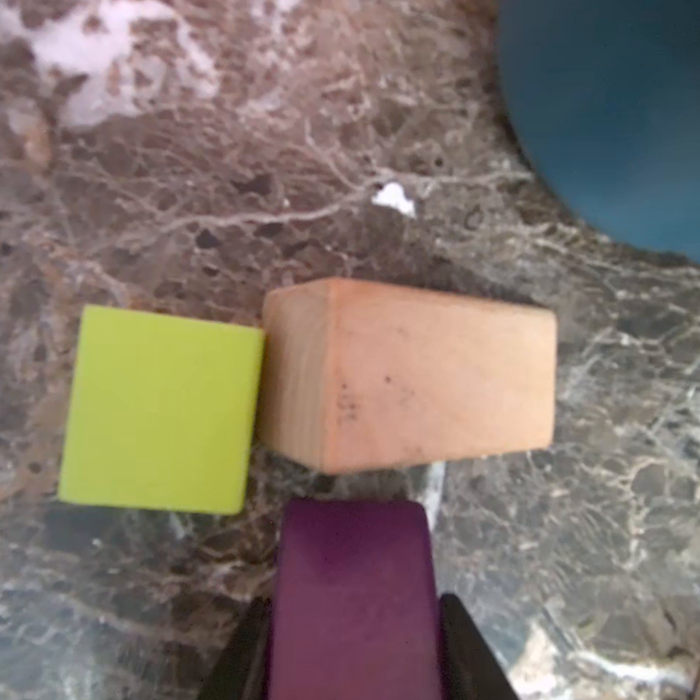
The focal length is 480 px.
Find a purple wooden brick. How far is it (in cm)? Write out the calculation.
Pixel: (357, 696)
Endpoints: (270, 640), (439, 640)
Span in the image = 439 - 270 = 169 px
Real span ≈ 2.6 cm
Depth = focal length * real span / span in the image = 480 * 2.6 / 169 = 7.4 cm
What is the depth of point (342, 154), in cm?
10.1
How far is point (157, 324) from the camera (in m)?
0.080
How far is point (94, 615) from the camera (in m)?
0.092
